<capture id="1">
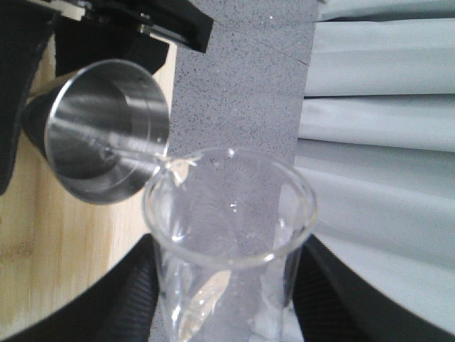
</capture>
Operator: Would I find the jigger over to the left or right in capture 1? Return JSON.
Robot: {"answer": "left"}
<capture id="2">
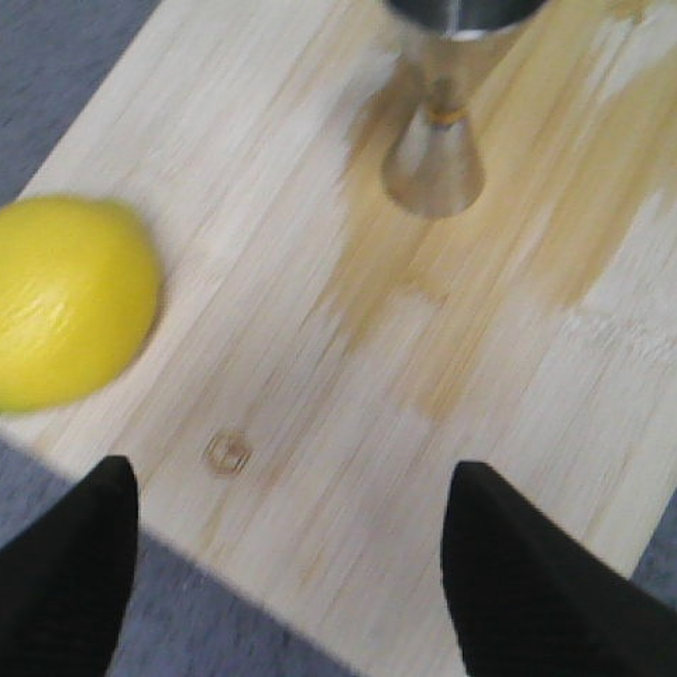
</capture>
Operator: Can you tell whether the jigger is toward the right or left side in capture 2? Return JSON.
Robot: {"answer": "right"}
